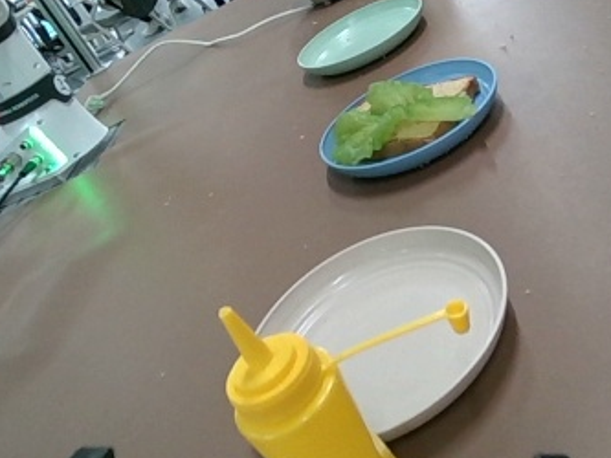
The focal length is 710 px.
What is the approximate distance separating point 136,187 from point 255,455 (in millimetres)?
607

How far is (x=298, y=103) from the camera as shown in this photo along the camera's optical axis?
3.167ft

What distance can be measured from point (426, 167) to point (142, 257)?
0.342m

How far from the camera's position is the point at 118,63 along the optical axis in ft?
6.076

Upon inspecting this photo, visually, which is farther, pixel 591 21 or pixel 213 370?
pixel 591 21

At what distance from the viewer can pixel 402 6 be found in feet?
3.386

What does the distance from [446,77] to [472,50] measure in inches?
3.79

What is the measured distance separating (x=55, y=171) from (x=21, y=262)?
0.922ft

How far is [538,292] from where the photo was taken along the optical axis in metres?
0.456

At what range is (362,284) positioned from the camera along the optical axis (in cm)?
54.6

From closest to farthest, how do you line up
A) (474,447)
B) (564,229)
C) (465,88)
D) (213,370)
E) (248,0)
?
1. (474,447)
2. (564,229)
3. (213,370)
4. (465,88)
5. (248,0)

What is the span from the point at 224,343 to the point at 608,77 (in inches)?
16.46

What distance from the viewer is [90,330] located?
0.731 m

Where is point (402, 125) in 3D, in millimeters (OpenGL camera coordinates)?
(97, 103, -696)

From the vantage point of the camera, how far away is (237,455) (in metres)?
0.481

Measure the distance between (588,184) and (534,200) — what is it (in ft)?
0.137

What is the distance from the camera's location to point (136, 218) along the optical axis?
35.83 inches

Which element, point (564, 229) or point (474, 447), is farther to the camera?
point (564, 229)

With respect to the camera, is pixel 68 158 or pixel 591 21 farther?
pixel 68 158

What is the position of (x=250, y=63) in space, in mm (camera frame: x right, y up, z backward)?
(-95, 293, -1259)

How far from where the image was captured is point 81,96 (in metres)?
1.732

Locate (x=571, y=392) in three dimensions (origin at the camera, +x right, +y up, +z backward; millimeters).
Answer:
(147, -91, -380)

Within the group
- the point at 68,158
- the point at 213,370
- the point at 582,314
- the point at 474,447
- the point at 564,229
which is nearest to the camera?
the point at 474,447
